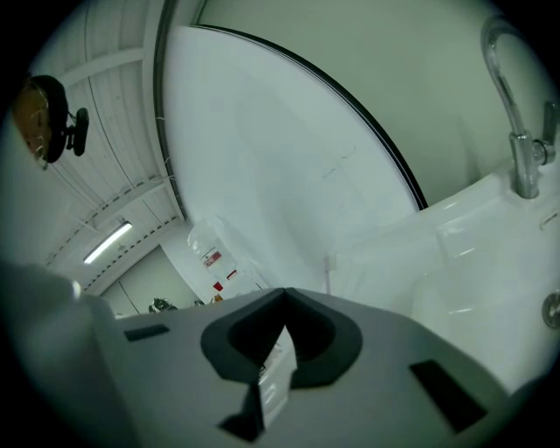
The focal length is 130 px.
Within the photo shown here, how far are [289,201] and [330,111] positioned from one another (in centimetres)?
29.9

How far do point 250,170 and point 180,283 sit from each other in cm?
401.3

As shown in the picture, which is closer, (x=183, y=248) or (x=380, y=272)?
(x=380, y=272)

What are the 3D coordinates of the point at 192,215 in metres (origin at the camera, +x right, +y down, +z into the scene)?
(-1.897, -0.153, 2.460)

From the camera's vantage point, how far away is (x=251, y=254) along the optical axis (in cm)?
108.4

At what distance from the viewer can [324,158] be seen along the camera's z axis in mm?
302

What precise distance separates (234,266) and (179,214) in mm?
2993

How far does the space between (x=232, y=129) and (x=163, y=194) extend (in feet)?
9.26

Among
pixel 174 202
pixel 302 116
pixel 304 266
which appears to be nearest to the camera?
pixel 302 116

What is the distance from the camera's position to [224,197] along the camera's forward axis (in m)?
0.82

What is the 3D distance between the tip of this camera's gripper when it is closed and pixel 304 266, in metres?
0.56

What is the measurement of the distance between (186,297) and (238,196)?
3.89 metres

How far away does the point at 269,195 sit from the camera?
514 millimetres

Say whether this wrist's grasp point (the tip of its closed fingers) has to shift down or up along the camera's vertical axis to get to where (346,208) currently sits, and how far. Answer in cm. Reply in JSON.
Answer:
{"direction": "up", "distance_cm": 9.2}

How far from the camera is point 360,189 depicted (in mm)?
284

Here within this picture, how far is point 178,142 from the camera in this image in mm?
946

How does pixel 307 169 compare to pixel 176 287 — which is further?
pixel 176 287

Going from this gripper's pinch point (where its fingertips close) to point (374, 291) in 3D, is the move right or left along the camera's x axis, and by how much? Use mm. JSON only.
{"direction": "right", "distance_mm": 192}

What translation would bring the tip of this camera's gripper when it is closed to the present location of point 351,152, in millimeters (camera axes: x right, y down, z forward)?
(159, -209, 147)

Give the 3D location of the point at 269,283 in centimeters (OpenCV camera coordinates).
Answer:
(-13.5, 61.6, 126.0)

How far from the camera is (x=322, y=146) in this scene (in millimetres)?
287

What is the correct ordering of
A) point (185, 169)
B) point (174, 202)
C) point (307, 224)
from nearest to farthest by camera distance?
point (307, 224)
point (185, 169)
point (174, 202)

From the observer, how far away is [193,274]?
2.96 m

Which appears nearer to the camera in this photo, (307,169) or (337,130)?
(337,130)

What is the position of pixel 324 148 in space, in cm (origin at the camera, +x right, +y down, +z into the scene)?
(10.1, -18.1, 28.7)

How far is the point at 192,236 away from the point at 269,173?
3.237 feet

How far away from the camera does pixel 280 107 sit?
0.29 meters
